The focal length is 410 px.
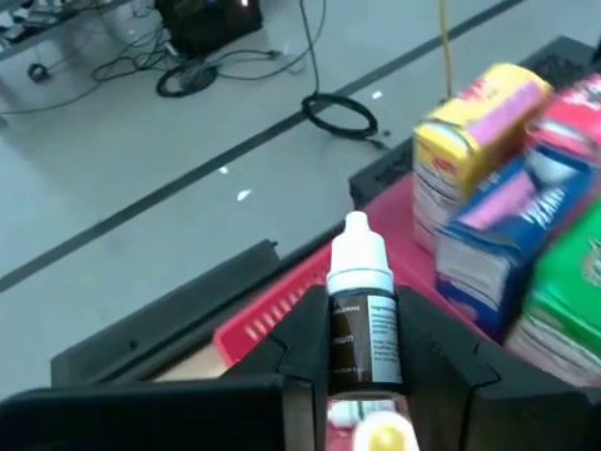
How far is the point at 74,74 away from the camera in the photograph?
2.37 m

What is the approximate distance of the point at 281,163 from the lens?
1.59 m

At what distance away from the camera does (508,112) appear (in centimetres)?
20.9

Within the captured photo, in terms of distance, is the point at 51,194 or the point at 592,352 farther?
the point at 51,194

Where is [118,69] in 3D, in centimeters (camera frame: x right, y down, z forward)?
(-99.9, -85.8, 228.9)

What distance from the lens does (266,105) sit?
1820 mm

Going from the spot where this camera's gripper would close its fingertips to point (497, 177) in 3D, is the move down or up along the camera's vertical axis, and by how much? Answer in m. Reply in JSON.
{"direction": "up", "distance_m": 0.045}

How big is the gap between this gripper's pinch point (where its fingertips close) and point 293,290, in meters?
0.16

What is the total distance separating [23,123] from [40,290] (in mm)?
1138

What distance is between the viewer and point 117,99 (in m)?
2.12

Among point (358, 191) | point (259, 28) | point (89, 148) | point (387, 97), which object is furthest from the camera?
point (259, 28)

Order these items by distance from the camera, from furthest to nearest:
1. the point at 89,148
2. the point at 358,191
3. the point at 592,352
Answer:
the point at 89,148
the point at 358,191
the point at 592,352

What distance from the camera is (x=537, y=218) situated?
17.1 cm

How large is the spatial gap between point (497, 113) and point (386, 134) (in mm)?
1397

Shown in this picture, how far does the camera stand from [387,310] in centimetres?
9.3

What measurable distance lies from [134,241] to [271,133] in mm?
683

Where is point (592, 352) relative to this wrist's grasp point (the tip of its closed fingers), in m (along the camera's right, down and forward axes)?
(0.102, 0.032, 0.048)

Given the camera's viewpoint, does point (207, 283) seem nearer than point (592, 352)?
No

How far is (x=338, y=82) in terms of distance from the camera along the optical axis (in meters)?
1.80

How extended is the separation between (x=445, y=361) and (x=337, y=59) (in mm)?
2015

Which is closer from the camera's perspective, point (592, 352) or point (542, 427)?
point (542, 427)

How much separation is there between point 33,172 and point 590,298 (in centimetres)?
223.6

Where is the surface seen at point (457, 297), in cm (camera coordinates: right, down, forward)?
(8.8, 4.0, 22.1)

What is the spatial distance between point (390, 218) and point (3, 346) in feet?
5.23

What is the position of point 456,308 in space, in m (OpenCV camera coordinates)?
(0.089, 0.047, 0.225)

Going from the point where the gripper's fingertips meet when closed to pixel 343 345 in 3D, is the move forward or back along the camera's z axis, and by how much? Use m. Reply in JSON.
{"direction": "back", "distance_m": 0.020}

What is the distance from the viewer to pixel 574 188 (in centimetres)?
17.9
